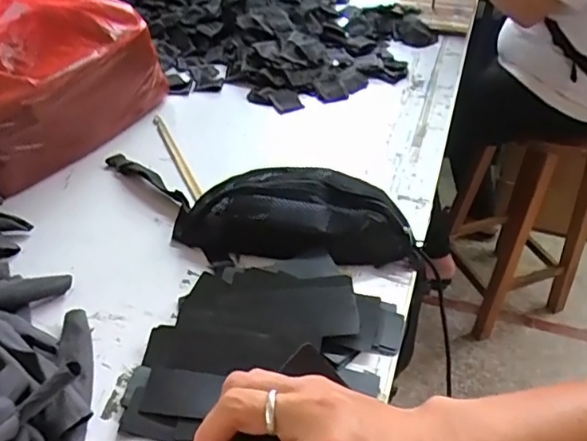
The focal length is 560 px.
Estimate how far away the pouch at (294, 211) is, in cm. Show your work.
Edges: (173, 228), (412, 234)
Physical size ≈ 30.2 cm
Size in the image = √((412 - 173)² + (234 - 228)²) = 239 px
Depth = focal length · physical size / size in the image = 560 · 30.2 / 239 = 70.8 cm
